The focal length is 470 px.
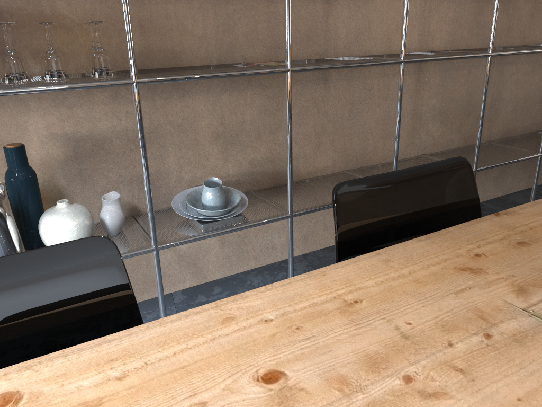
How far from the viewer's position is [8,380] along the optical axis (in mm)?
595

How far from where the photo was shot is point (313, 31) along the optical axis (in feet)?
7.02

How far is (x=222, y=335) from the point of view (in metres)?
0.67

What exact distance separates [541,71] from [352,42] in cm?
159

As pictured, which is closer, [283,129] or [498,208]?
[283,129]

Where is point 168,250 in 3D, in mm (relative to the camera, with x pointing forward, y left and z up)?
(2098, 458, -214)

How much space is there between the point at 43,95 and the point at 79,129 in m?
0.17

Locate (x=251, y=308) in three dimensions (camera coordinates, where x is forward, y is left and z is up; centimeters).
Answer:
(73, 3, -17)

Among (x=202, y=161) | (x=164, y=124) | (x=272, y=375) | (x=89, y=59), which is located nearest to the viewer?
(x=272, y=375)

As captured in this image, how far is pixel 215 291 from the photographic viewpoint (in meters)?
2.17

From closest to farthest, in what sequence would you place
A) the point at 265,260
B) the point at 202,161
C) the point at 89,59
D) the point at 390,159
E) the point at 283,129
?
the point at 89,59, the point at 202,161, the point at 283,129, the point at 265,260, the point at 390,159

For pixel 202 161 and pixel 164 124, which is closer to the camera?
pixel 164 124

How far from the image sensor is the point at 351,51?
89.6 inches

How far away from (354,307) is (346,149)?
5.85ft

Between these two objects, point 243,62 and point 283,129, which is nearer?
point 243,62

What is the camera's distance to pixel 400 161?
2611mm

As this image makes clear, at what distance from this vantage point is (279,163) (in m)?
2.26

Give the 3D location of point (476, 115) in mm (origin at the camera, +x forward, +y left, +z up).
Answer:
(2875, -1256, 531)

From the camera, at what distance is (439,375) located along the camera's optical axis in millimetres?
583

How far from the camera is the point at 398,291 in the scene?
77cm

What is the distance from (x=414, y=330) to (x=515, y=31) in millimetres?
2779

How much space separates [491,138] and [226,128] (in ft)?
6.14

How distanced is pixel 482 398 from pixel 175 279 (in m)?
1.75
